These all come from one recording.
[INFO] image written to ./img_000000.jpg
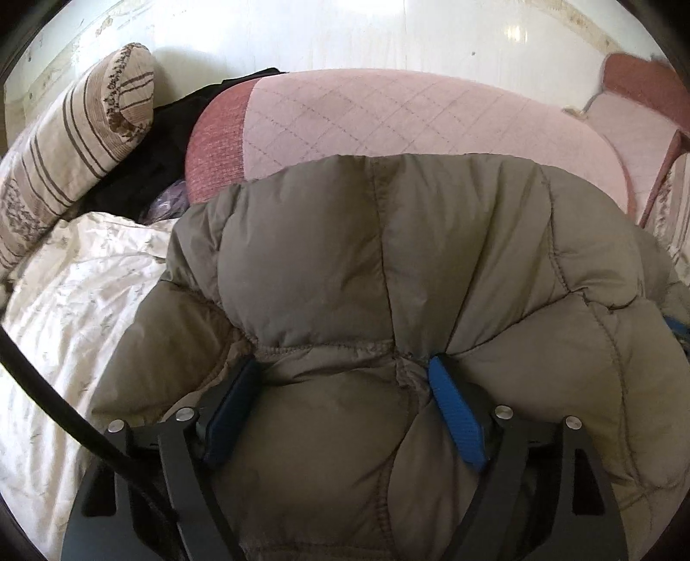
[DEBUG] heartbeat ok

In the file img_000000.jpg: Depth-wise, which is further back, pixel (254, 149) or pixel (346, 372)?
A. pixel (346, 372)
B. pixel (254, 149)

B

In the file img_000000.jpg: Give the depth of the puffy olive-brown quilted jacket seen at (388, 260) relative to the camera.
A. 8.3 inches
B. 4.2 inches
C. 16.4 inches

B

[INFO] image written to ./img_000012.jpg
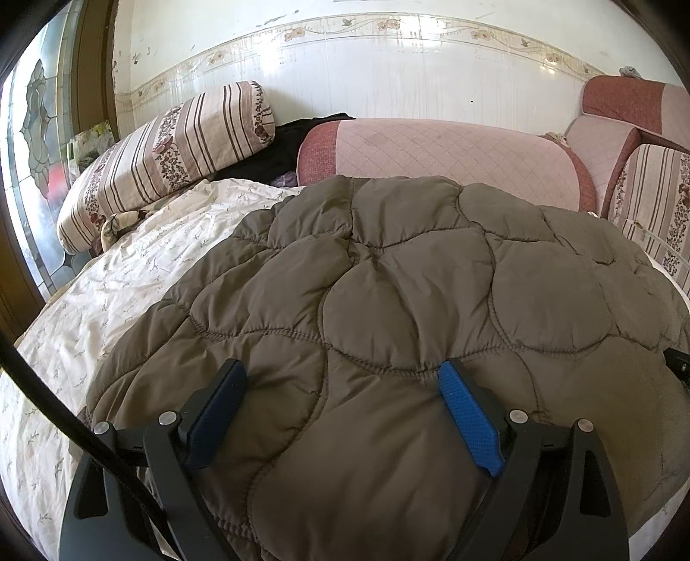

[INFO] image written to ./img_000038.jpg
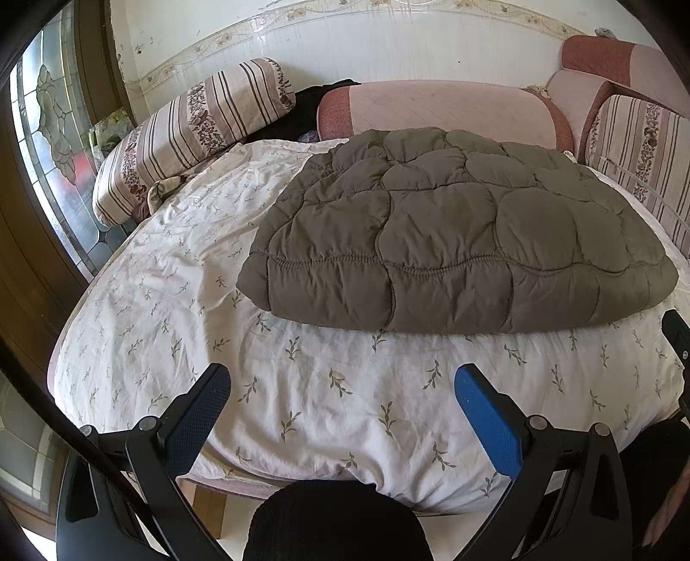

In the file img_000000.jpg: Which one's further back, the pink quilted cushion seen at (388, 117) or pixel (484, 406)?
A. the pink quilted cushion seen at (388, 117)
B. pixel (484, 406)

A

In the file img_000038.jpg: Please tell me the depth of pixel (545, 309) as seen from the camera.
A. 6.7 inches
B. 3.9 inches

A

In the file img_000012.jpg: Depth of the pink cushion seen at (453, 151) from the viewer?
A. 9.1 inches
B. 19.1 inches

B

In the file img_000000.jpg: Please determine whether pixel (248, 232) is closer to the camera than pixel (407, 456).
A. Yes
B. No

B

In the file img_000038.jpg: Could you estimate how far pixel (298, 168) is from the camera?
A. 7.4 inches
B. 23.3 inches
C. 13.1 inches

B

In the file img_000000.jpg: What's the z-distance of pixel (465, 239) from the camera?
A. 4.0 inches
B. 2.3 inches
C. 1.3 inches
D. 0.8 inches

A

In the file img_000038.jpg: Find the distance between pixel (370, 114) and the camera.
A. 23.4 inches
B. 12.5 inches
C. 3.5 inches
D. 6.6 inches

A

